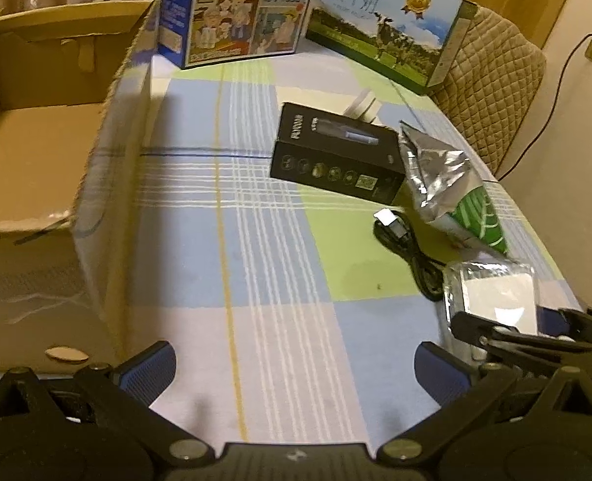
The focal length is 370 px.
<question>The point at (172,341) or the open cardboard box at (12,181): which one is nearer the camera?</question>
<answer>the point at (172,341)</answer>
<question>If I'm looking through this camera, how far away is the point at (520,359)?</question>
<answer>148 mm</answer>
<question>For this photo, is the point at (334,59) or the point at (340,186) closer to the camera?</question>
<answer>the point at (340,186)</answer>
